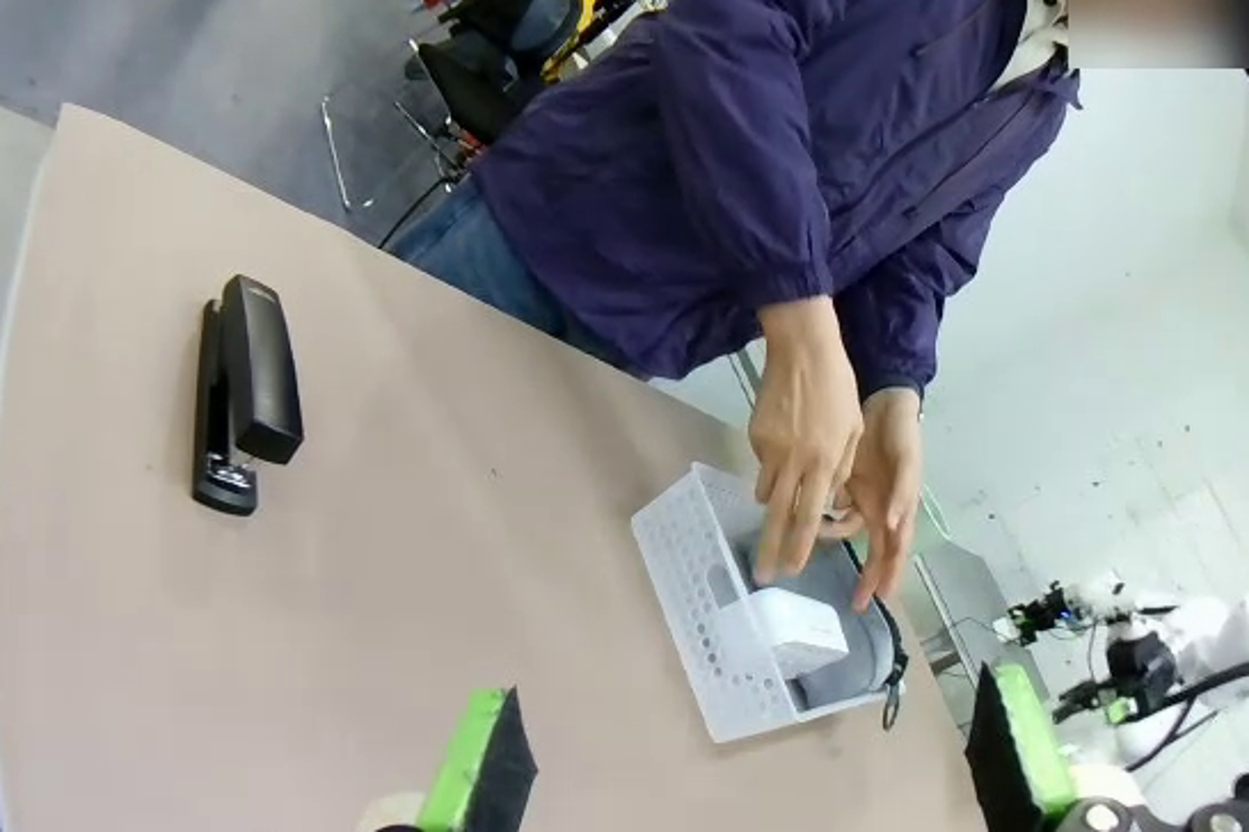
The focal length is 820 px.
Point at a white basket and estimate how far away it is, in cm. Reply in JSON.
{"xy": [689, 529], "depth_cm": 63.4}
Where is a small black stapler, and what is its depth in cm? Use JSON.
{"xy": [245, 410], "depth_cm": 31.6}
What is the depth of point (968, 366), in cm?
383.0
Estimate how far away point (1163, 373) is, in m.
3.338
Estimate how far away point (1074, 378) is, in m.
3.557
